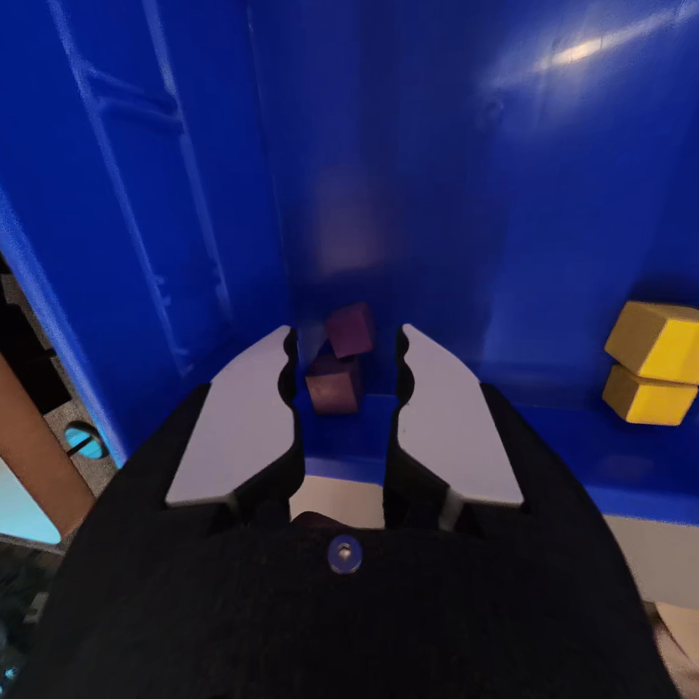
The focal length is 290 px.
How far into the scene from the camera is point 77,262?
0.220ft

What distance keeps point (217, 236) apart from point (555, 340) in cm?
15.7

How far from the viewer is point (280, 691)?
0.04m

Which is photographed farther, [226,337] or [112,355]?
[226,337]

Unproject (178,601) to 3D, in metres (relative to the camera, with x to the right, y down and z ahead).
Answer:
(-0.025, 0.038, 0.044)

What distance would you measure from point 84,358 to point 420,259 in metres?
0.13

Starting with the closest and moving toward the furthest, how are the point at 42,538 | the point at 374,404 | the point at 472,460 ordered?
the point at 472,460
the point at 374,404
the point at 42,538

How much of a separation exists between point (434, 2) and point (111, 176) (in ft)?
0.40

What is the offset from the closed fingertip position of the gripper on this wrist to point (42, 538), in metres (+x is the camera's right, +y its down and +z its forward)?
(-0.265, 0.173, 0.111)

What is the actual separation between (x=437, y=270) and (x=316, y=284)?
0.06m

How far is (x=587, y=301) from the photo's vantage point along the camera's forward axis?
13.2 cm

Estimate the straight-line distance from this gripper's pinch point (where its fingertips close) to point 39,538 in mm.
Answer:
339

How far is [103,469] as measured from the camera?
5.538ft

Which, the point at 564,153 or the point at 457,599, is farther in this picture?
the point at 564,153

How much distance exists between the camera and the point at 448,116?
0.376ft

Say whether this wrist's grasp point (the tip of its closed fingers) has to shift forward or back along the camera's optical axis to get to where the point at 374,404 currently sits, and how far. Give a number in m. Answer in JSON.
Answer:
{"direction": "forward", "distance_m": 0.028}

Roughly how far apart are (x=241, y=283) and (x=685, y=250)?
17.9cm

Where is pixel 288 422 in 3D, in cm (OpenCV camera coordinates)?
(-1.6, 2.0, 7.8)

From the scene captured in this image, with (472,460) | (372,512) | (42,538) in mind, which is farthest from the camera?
(42,538)

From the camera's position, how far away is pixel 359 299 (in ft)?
0.50

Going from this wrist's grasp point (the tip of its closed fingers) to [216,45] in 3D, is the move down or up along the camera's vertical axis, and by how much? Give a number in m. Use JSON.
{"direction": "up", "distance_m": 0.093}

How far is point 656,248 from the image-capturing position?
119 millimetres

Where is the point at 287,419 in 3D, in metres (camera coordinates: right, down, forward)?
(-0.017, 0.019, 0.079)

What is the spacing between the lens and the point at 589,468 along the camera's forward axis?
124 millimetres

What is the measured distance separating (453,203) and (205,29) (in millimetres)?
105

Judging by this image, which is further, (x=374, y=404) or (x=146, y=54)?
(x=374, y=404)

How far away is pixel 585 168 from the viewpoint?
113mm
